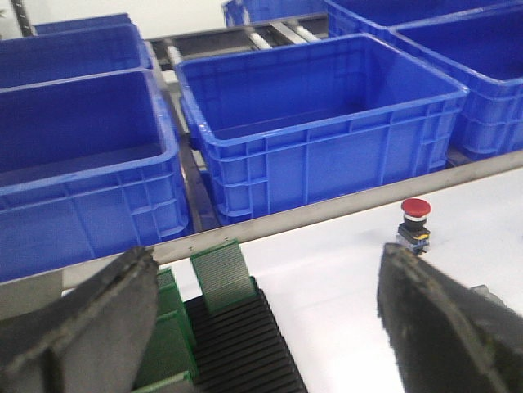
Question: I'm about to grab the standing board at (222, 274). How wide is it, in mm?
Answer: I'd put it at 58 mm.

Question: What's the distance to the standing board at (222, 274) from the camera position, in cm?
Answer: Somewhere near 47.3 cm.

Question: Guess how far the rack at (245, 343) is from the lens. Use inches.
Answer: It's 16.9 in away.

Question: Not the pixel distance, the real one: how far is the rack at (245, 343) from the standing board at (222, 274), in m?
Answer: ~0.081 m

